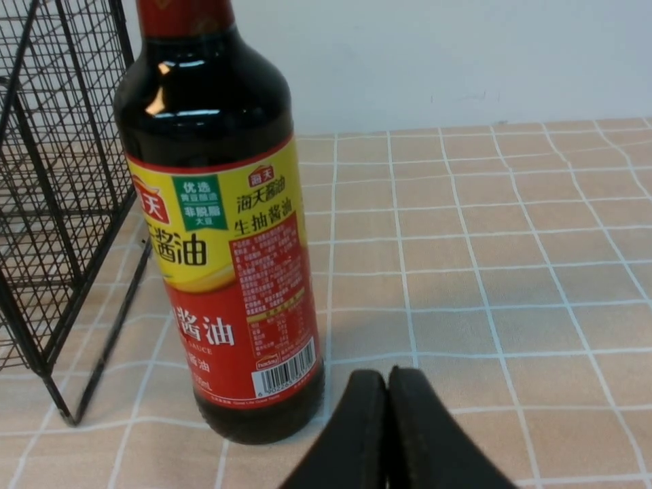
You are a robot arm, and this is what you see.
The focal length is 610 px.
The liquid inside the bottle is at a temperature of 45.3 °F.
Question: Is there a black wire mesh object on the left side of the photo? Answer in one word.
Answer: Yes

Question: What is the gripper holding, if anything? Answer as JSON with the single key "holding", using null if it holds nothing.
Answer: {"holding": null}

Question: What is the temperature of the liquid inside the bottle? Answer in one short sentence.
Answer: The liquid inside the bottle is at 45.3 °F.

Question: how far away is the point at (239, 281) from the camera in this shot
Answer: 23.1 centimetres

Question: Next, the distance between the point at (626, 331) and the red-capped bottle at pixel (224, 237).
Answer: 25.6 centimetres

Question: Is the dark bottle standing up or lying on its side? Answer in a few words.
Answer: Standing upright

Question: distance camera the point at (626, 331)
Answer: 35.1 centimetres

